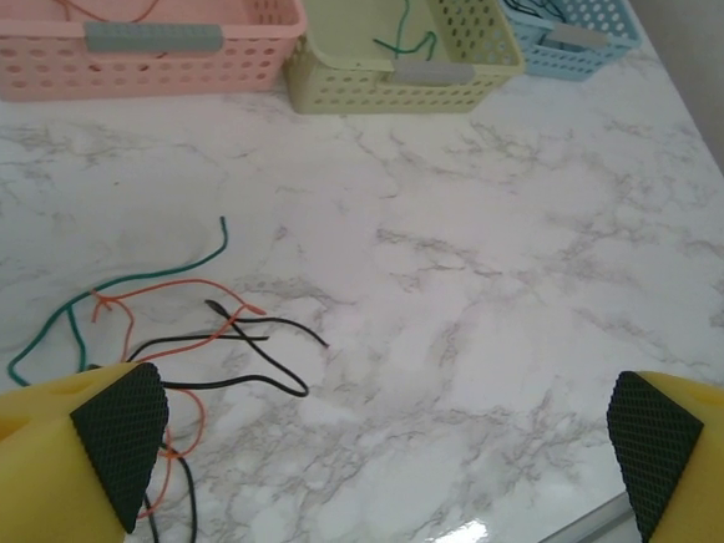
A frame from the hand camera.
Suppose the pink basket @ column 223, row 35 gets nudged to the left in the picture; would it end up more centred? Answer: no
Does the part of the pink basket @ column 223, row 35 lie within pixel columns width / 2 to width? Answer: no
